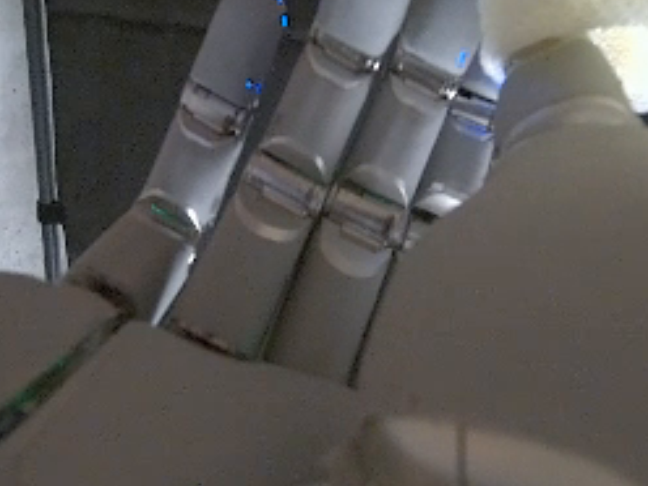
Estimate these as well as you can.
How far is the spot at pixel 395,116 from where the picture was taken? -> 11.7 cm
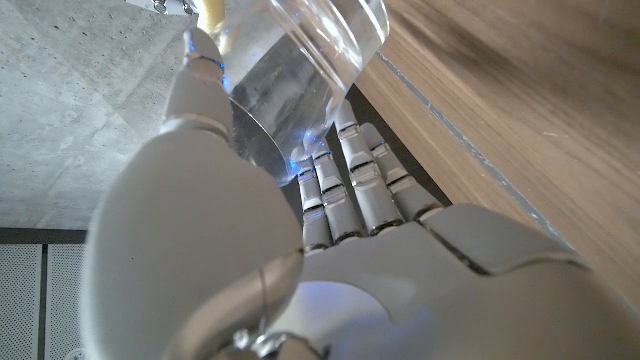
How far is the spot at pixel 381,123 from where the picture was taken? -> 56.4 cm
